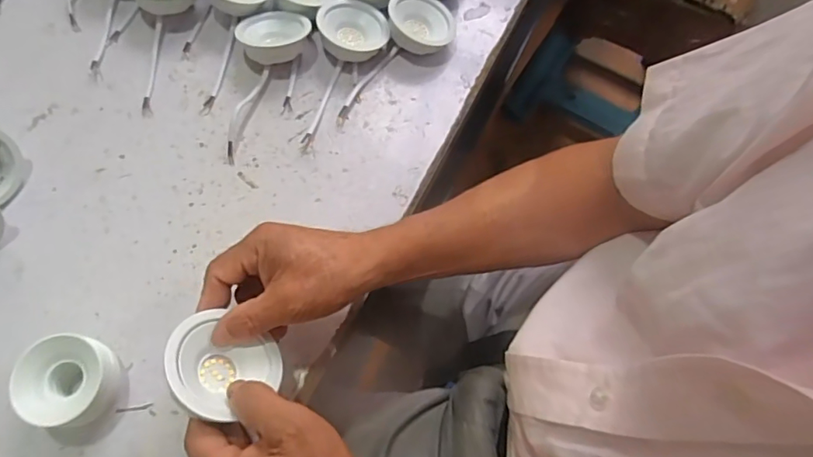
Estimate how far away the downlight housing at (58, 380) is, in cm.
37.1
